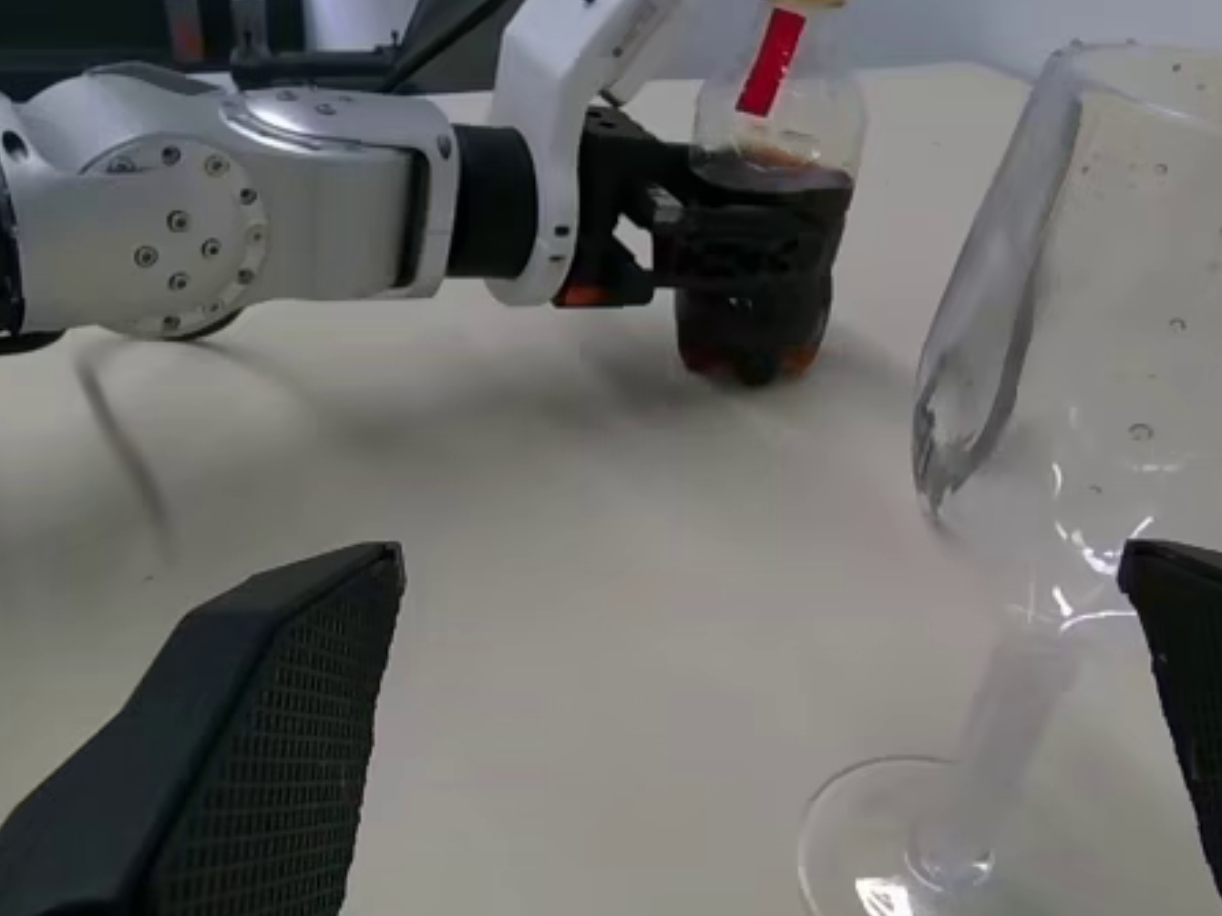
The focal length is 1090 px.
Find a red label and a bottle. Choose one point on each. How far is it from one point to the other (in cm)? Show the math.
Red label: pixel (785, 23), depth ≈ 36.9 cm
Bottle: pixel (780, 132), depth ≈ 38.1 cm
Difference across the image ≈ 3.4 cm
Depth difference = 38.1 − 36.9 = 1.2 cm
Total distance = √(difference across the image² + depth difference²) = √(3.4² + 1.2²) = 3.6 cm
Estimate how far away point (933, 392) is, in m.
0.18
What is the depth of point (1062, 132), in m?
0.15
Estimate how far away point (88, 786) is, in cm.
6.2
